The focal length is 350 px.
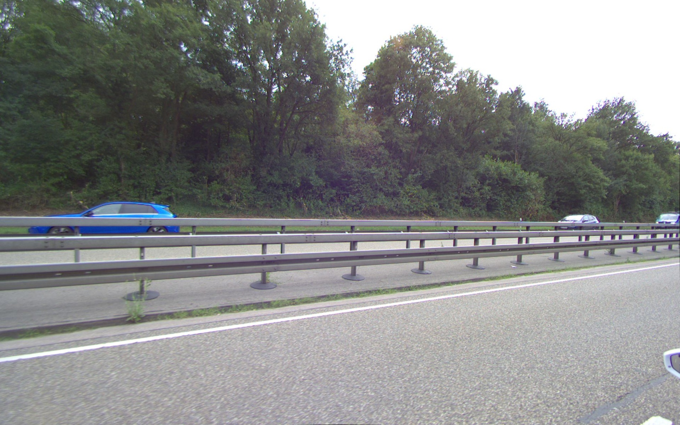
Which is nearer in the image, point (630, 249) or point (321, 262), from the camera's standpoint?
point (321, 262)

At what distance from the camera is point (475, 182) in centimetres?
3682

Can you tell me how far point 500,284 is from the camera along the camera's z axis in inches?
293

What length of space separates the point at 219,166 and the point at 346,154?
997 centimetres

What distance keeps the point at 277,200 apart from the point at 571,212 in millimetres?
43508

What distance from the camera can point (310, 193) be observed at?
27303 millimetres

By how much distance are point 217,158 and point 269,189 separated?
4.08 meters

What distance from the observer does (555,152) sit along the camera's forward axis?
4399cm

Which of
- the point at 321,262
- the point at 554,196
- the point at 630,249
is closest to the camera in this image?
the point at 321,262

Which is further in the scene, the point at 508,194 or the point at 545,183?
the point at 545,183

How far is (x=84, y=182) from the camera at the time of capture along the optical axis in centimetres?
1941

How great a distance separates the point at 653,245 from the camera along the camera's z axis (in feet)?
54.6

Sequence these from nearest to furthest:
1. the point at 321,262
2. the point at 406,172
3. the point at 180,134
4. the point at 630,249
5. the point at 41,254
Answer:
the point at 321,262
the point at 41,254
the point at 630,249
the point at 180,134
the point at 406,172

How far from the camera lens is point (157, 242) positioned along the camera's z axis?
18.3 ft

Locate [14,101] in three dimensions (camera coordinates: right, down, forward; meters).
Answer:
(-18.14, -6.01, 19.28)

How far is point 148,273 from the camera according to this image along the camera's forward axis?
5325 millimetres

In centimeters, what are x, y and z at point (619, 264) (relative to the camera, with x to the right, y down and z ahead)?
(873, 149, 1098)

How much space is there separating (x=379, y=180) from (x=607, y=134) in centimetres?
4400

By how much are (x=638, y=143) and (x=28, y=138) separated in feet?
255

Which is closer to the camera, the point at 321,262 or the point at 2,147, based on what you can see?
the point at 321,262

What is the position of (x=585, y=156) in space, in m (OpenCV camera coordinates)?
(31.28, -7.20, 44.84)

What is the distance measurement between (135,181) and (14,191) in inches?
212

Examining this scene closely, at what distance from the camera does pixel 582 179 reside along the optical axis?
42.0 meters
